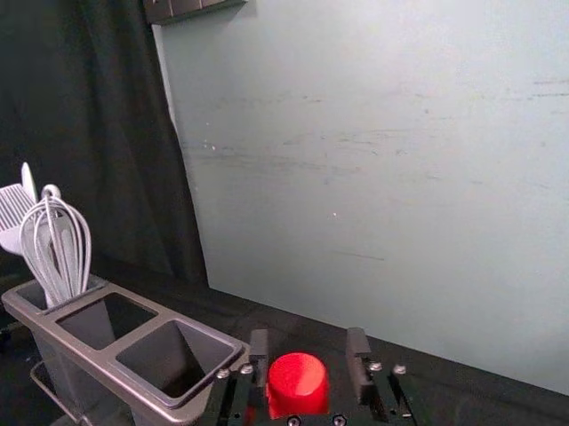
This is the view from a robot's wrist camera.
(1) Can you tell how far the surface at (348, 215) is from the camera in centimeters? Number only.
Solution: 73.2
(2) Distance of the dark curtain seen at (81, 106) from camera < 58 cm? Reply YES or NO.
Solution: NO
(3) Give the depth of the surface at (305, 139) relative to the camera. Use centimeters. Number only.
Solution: 72.6
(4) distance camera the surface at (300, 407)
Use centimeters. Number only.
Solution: 16.2
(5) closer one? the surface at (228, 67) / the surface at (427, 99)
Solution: surface at (427, 99)
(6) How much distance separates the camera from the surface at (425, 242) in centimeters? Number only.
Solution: 66.6
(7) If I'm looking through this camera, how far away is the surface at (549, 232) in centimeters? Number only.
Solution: 55.3
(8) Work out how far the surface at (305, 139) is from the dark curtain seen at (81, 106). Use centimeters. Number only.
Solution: 50.5
